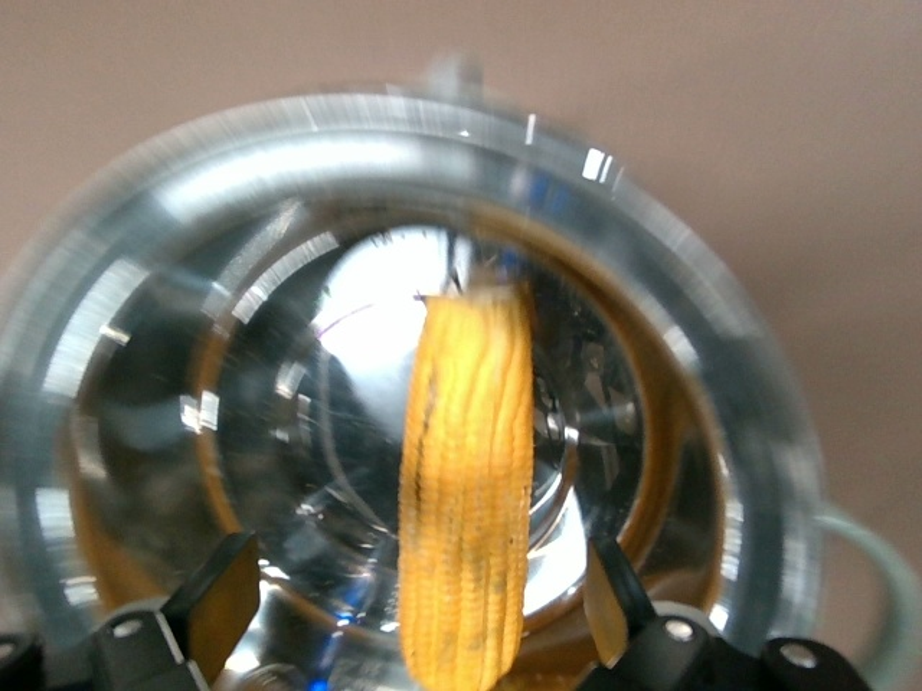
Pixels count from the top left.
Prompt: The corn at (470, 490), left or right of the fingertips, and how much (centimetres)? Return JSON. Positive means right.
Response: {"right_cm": 1.3}

